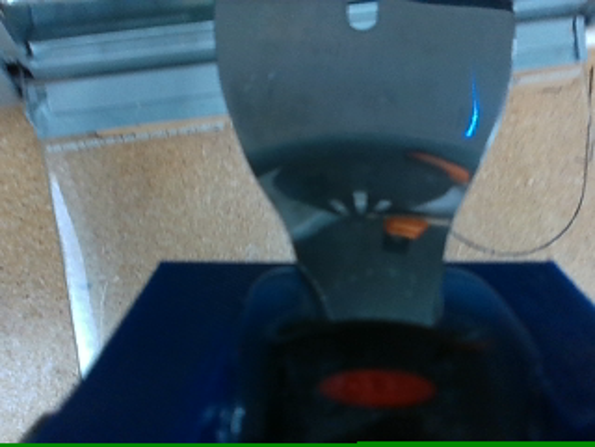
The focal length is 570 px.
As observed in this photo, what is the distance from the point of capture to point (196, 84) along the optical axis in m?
0.269

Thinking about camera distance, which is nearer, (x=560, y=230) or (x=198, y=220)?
(x=198, y=220)

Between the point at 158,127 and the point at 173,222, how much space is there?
7.3cm

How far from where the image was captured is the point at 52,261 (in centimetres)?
31.3

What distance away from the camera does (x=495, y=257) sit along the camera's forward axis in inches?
14.10

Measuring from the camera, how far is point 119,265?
31.8 centimetres

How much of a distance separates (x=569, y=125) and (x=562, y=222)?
0.067 m

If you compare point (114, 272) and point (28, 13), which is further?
point (114, 272)

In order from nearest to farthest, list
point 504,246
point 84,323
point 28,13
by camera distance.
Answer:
1. point 28,13
2. point 84,323
3. point 504,246

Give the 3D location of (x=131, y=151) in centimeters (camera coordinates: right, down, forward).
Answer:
(-10.1, -4.1, 32.9)

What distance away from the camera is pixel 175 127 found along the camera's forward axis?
10.72 inches

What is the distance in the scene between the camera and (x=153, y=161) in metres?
0.330

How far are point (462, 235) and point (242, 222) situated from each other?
0.137 metres

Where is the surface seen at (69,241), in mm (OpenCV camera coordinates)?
(-131, 10, 315)

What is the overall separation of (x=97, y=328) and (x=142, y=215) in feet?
0.218

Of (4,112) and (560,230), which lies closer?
(4,112)

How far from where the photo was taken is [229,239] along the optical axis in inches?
13.02

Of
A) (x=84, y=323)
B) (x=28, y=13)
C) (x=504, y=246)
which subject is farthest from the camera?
(x=504, y=246)

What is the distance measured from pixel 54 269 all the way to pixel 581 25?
12.36 inches

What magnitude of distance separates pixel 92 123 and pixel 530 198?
26.7cm

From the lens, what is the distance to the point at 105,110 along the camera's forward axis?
0.857 ft

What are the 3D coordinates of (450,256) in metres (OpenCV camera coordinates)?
(0.089, 0.021, 0.352)

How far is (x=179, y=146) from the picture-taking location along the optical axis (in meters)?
0.334
